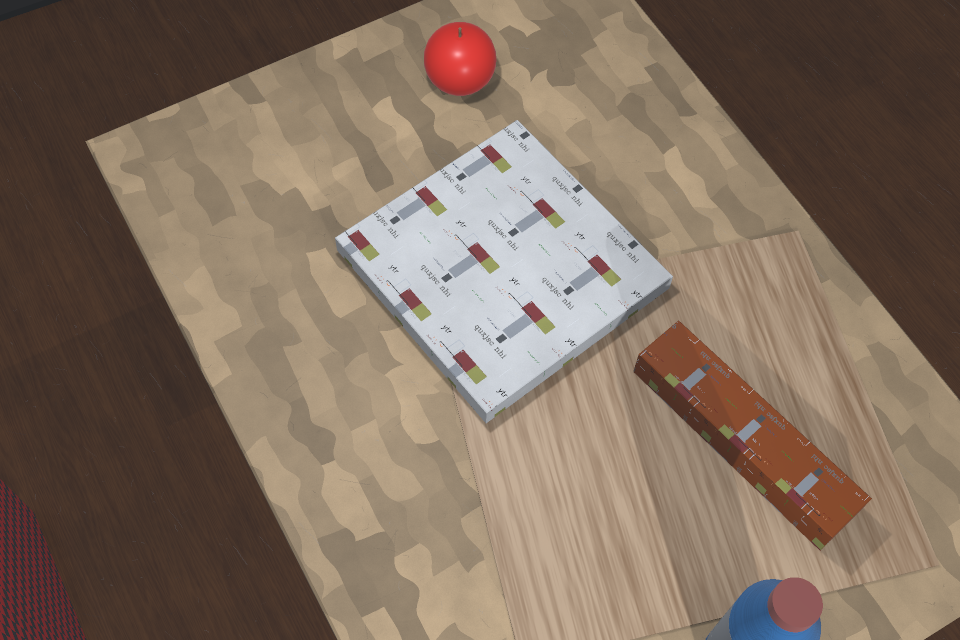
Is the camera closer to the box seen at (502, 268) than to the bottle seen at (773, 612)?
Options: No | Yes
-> No
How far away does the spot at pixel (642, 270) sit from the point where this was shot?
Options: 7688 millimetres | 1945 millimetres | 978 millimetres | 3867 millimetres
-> 978 millimetres
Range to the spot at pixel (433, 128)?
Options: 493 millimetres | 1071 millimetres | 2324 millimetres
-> 1071 millimetres
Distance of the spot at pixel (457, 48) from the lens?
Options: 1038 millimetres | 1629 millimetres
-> 1038 millimetres
